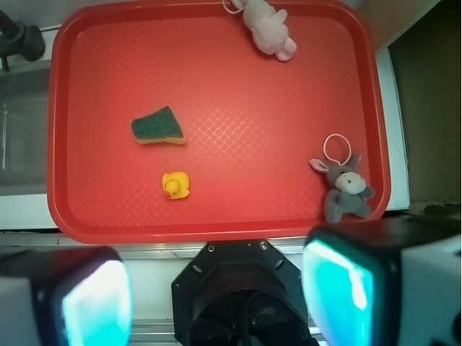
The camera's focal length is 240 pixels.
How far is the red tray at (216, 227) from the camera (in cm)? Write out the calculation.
Physical span ≈ 41.5 cm
Edges: (48, 125), (383, 113)
Apparent span = √((383 − 48)² + (125 − 113)²) = 335 px
Distance = focal length × physical span ÷ apparent span = 240 × 41.5 ÷ 335 = 29.7 cm
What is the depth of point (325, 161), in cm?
28.8
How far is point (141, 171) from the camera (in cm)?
29.3
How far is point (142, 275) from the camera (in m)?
0.292
